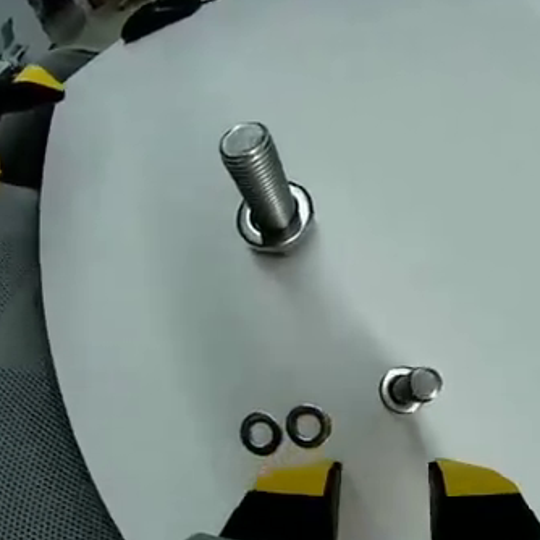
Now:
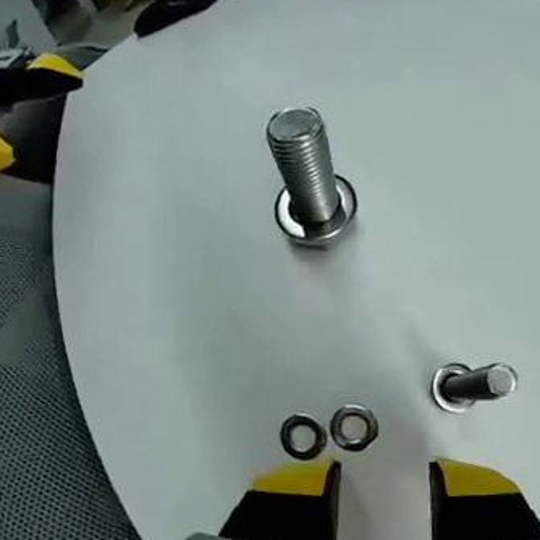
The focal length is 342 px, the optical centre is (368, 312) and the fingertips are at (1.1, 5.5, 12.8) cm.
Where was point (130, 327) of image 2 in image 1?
[109, 330]
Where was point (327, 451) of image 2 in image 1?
[283, 448]
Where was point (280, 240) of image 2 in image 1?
[242, 247]
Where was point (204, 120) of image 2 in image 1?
[180, 129]
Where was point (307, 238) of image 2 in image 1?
[267, 245]
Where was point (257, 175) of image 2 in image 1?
[224, 183]
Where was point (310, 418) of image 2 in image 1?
[268, 416]
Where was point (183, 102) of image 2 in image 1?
[162, 111]
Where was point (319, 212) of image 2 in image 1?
[277, 220]
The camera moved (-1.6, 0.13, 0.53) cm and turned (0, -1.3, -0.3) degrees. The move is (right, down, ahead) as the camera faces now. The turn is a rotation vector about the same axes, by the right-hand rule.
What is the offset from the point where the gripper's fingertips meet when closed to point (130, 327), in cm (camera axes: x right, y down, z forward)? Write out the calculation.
Match in image 1: (109, 330)
Lens distortion: too large to triangulate
Depth ≈ 15.0 cm
Right of the camera ≈ -12.8 cm
Down from the camera ≈ 0.8 cm
From the fingertips = (right, down, depth) - fingertips = (-12.8, 0.8, 15.0) - (1.1, 5.5, 12.8) = (-13.9, -4.7, 2.2) cm
Between the fingers? no
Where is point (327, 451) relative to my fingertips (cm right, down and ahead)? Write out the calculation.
Match in image 1: (283, 448)
Lens distortion: too large to triangulate
Depth ≈ 13.5 cm
Right of the camera ≈ -1.8 cm
Down from the camera ≈ 5.9 cm
From the fingertips = (right, down, depth) - fingertips = (-1.8, 5.9, 13.5) - (1.1, 5.5, 12.8) = (-2.9, 0.4, 0.7) cm
Between the fingers? maybe
